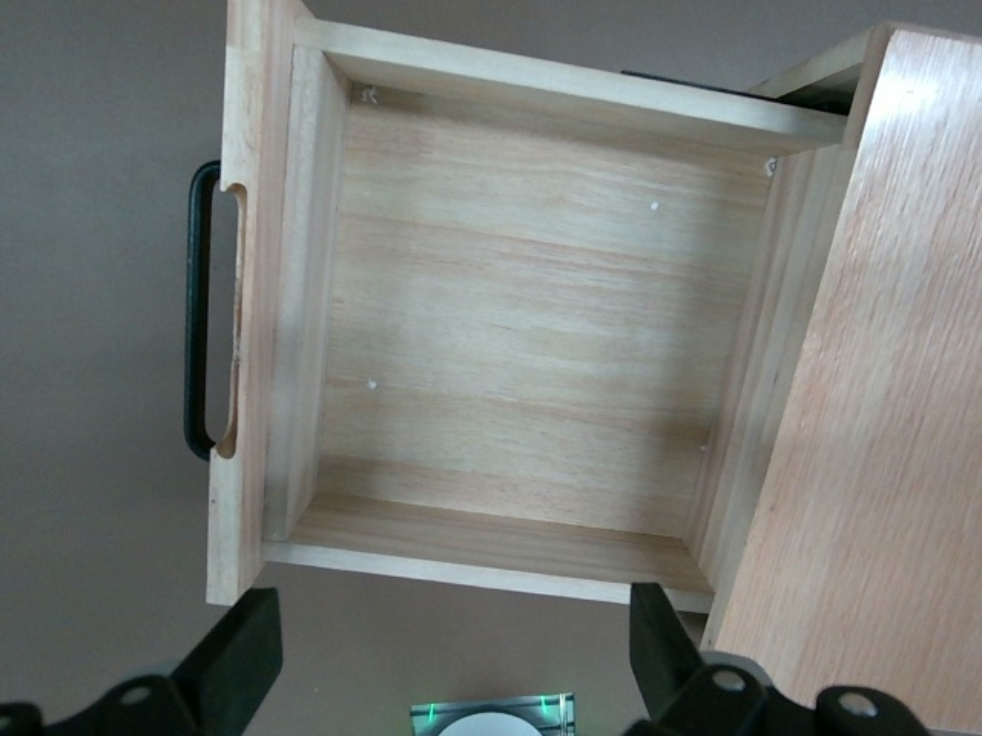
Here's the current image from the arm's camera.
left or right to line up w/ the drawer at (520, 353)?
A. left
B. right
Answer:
B. right
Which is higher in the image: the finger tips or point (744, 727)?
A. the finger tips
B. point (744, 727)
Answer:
A. the finger tips
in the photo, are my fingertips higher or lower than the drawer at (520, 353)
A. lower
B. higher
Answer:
A. lower
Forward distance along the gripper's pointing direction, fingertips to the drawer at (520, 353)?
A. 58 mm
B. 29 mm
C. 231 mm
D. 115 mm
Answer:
C. 231 mm
